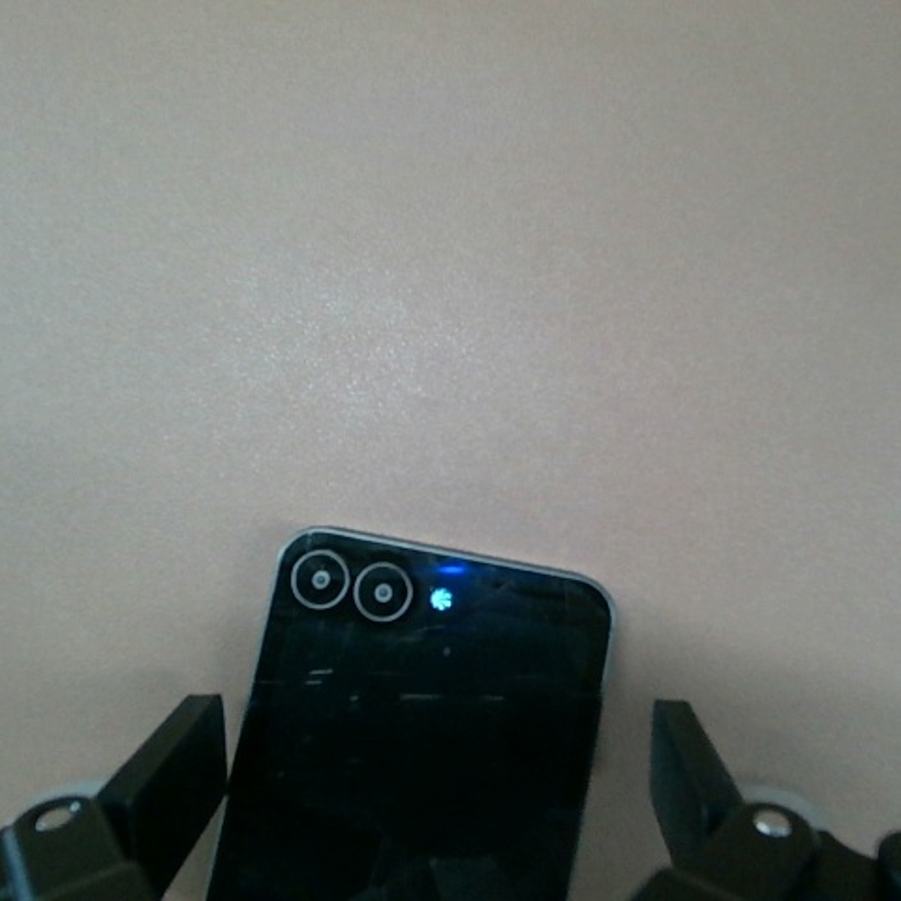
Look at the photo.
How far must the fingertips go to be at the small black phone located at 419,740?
1.3 centimeters
